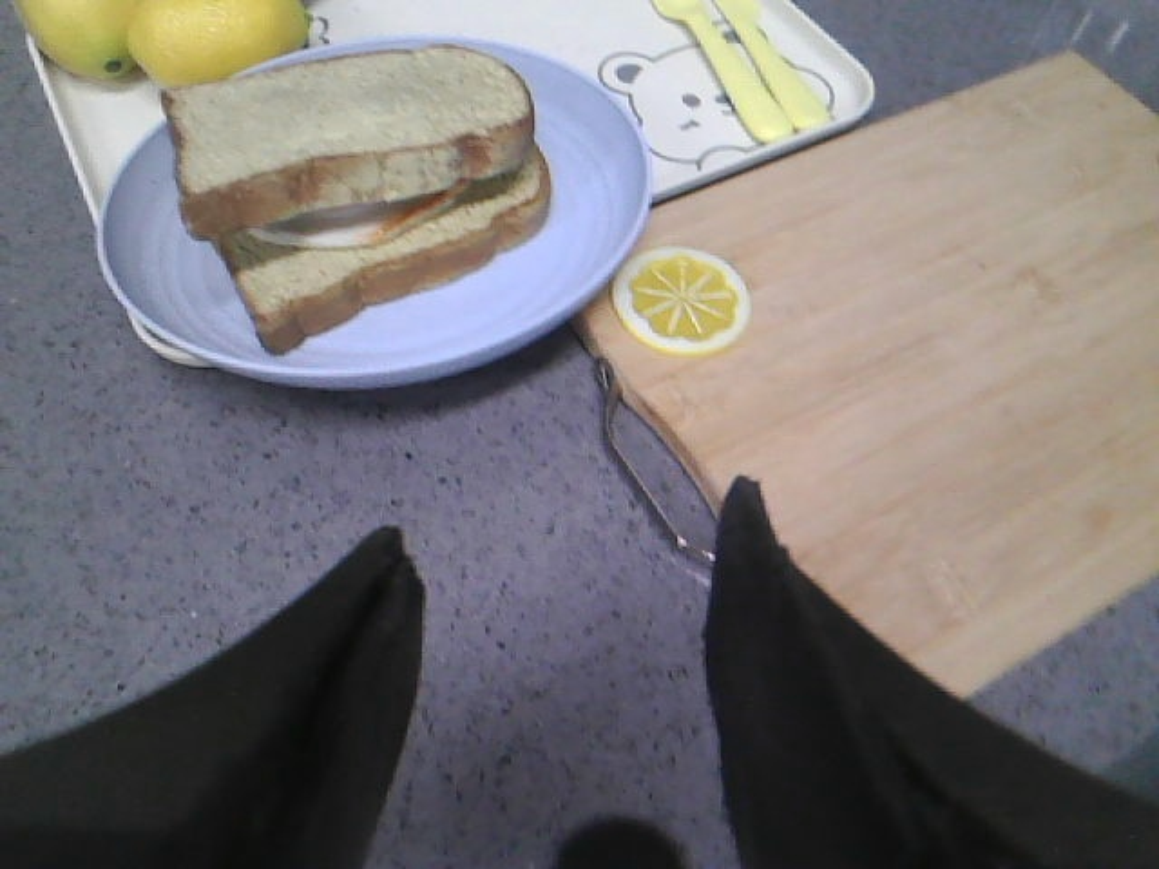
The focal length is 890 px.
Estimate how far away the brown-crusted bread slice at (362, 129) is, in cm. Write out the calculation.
Physical size ~ 13.6 cm
Edges: (176, 167), (529, 95)
Size in pixels = sqrt((529 - 176)**2 + (167 - 95)**2) = 360 px
Depth = focal length * physical size / size in pixels = 890 * 13.6 / 360 = 33.6 cm
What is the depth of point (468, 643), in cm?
30.6
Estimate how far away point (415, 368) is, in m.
0.315
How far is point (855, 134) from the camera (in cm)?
43.6
